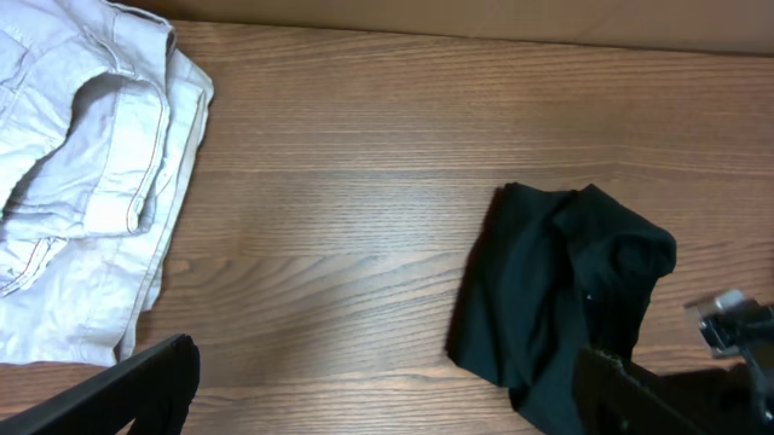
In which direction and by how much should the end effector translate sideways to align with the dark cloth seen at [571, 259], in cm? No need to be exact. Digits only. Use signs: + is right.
+19
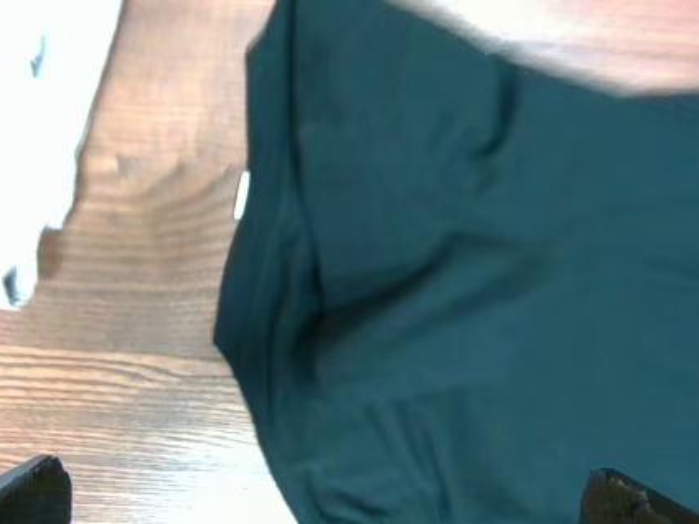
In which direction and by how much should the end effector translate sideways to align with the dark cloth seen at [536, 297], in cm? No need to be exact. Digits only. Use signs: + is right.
+14
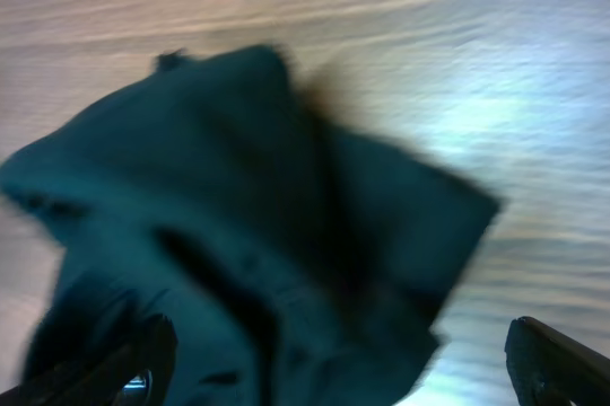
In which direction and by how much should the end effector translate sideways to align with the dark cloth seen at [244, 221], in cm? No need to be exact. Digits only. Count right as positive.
-3
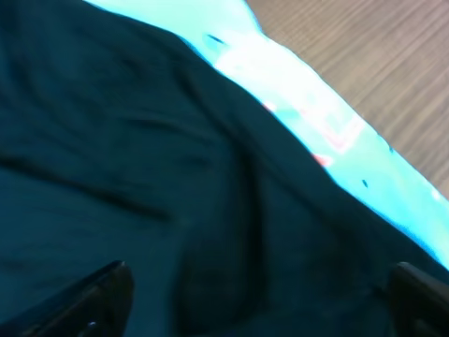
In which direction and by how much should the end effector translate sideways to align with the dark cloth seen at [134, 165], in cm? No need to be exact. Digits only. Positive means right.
-9
